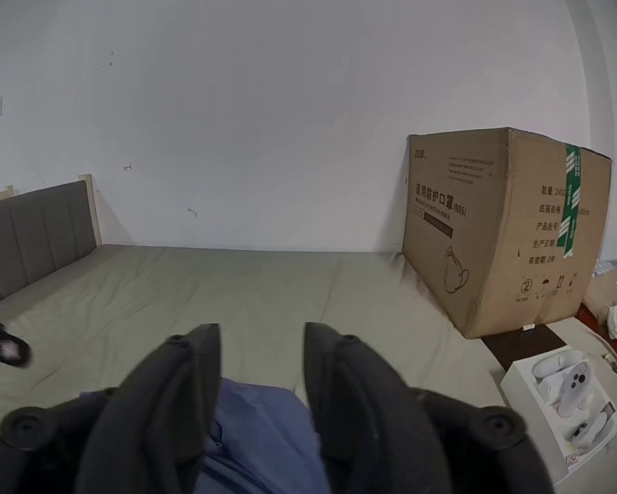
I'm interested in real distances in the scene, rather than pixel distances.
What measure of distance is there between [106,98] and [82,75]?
0.818 feet

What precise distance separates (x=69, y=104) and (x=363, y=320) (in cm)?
166.7

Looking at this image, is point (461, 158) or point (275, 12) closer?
point (461, 158)

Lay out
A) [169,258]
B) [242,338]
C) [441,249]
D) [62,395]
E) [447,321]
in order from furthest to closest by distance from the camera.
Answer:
[169,258]
[441,249]
[447,321]
[242,338]
[62,395]

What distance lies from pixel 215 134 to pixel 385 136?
2.292 ft

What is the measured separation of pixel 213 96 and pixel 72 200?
826mm

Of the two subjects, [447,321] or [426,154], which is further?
[426,154]

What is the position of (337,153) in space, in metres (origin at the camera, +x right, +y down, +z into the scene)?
(0.124, -0.369, 1.006)

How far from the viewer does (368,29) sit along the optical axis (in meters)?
0.82

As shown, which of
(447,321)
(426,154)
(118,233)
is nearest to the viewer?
(447,321)

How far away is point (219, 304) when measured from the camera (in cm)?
70.5

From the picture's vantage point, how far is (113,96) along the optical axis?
0.86 meters

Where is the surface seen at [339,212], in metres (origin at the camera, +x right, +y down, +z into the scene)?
(0.130, -0.142, 1.088)

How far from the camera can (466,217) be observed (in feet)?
2.05

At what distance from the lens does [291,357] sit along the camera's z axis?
1.763ft

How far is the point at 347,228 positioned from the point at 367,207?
0.398 ft

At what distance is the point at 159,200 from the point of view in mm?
1046

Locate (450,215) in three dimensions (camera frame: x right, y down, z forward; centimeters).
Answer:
(42.1, -8.0, 70.9)

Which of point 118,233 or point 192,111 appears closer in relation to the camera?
point 192,111

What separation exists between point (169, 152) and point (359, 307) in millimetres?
967

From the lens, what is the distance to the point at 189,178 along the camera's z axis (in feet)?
3.34

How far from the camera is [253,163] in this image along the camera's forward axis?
1.01 m

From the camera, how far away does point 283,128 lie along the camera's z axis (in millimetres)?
965
